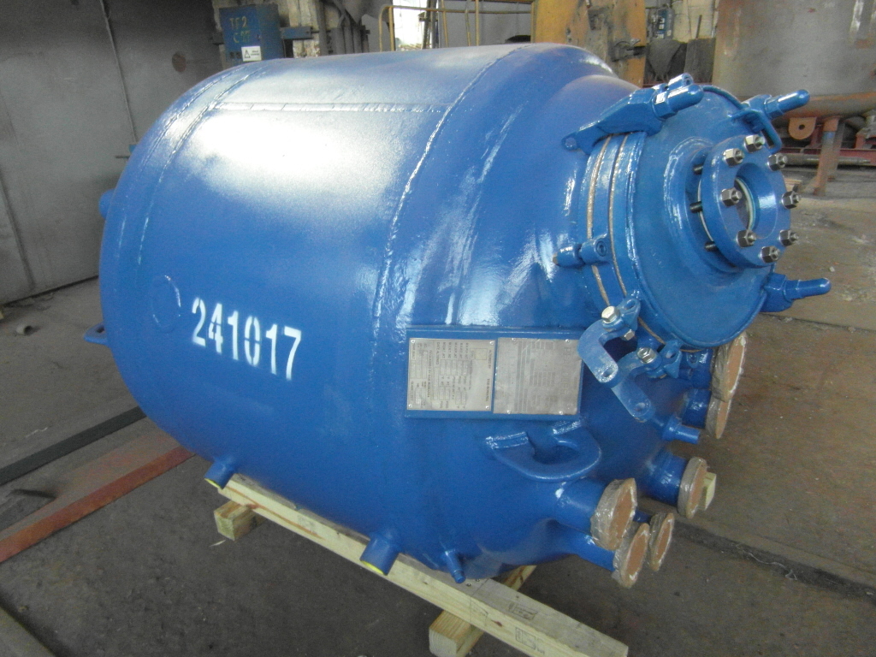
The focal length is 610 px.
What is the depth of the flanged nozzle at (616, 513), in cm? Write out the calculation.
Opposite edges: (631, 477), (598, 545)
True size ≈ 17.1 cm
Apparent size = √((631 − 598)² + (545 − 477)²) = 76 px
Depth = focal length × true size / apparent size = 610 × 17.1 / 76 = 137.2 cm
